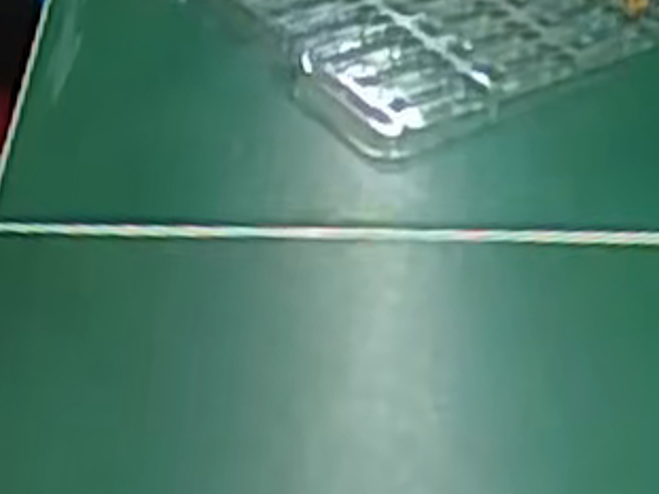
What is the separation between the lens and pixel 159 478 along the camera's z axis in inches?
14.97

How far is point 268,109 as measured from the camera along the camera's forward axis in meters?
0.507

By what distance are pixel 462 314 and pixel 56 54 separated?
0.184 meters

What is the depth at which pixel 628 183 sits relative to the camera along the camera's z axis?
477 millimetres

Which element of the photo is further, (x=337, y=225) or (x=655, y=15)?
(x=655, y=15)

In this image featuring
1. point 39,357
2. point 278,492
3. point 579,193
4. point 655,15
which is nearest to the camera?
point 278,492

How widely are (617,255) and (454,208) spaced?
5.1cm

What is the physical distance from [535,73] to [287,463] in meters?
0.203

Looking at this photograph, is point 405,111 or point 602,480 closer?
point 602,480

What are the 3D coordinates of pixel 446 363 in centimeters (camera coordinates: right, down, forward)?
(3.1, 3.1, 41.6)

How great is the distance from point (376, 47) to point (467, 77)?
0.117 feet

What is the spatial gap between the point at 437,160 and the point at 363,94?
0.123 feet

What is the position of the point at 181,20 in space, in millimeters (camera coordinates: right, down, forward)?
(-53, -81, 556)

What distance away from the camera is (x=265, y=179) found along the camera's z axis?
0.474 meters

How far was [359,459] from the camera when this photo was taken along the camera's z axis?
15.19 inches

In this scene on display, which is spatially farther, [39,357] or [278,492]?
[39,357]

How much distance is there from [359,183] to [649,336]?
0.106m

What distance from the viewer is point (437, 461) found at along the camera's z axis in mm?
387

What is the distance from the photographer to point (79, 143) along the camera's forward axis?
0.478 meters

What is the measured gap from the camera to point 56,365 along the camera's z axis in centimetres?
41.9

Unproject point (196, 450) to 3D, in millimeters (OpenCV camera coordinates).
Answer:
(-33, 50, 388)

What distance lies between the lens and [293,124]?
0.501 metres

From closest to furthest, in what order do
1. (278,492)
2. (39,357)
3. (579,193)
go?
(278,492), (39,357), (579,193)
